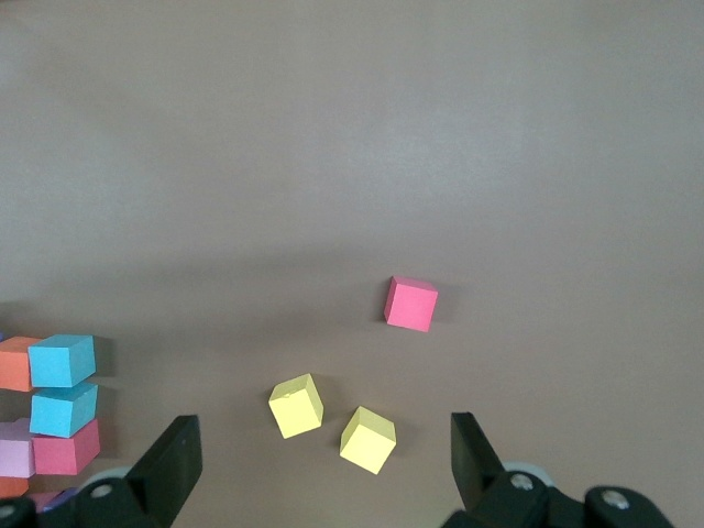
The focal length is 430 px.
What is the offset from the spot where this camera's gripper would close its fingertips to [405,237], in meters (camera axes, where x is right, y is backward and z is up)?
(0.087, -0.471, 0.102)

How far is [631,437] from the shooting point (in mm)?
684

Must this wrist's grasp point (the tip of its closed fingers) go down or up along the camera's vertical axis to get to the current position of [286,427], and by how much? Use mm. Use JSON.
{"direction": "down", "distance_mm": 177}

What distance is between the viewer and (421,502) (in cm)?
70.5

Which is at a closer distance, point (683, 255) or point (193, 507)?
point (683, 255)

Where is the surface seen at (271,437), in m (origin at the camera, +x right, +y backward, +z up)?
(-0.135, -0.689, -0.279)

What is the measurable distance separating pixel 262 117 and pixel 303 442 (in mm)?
510

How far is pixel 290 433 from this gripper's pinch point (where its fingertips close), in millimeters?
504

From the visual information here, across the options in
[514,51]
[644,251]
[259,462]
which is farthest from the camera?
[259,462]

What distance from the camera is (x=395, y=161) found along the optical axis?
61.9cm

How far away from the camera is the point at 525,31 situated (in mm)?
590

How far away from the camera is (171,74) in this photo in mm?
603

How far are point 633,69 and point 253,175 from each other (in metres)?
0.561

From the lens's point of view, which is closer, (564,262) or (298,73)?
(298,73)

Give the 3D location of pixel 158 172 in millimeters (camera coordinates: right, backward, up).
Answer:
(-288, -624, 138)

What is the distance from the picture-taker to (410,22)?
590 millimetres

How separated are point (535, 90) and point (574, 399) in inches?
18.84

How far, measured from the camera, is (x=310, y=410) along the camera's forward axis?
2.029 ft

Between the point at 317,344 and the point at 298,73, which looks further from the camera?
the point at 317,344

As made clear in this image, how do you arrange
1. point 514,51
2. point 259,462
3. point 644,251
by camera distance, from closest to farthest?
1. point 514,51
2. point 644,251
3. point 259,462

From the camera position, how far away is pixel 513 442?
68.7cm

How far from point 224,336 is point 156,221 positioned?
201mm

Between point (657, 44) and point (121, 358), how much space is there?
0.917 meters

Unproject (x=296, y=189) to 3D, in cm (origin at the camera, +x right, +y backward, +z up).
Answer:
(-8.5, -62.5, 11.1)

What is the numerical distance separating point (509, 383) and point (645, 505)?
62.0 centimetres

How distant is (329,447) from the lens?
27.21 inches

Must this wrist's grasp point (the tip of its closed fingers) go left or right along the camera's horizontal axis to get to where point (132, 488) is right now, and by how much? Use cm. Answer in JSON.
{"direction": "left", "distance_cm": 4.8}
